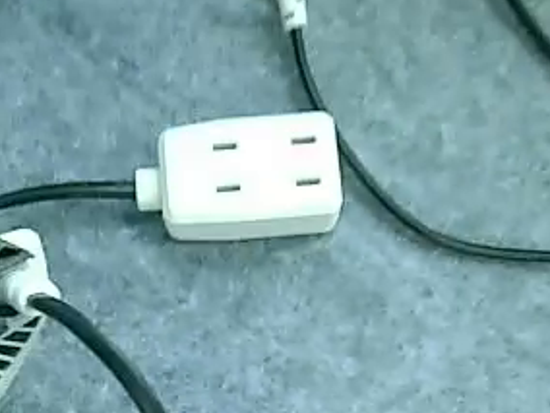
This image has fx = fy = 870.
**Question:** How long does the plug at pixel 256,175 measure from end to end in centimeters? Leave out the unit.
**Answer:** 5.7

**Question:** How wide is the plug at pixel 256,175 from the gripper's point of view in centimeters? Leave out the unit.
**Answer:** 3.3

